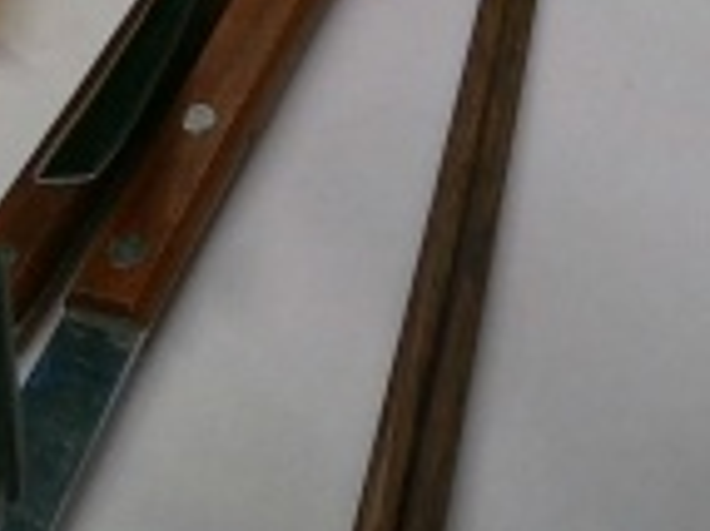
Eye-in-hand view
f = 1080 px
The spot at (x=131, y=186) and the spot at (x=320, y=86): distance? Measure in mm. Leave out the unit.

41

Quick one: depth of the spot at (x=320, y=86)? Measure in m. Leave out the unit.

0.191

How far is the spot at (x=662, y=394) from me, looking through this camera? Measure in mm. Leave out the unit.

149

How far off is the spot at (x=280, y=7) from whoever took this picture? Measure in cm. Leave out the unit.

18.9

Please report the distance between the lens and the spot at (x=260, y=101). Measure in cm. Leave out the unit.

18.0

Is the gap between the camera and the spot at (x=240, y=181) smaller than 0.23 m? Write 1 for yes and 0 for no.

1

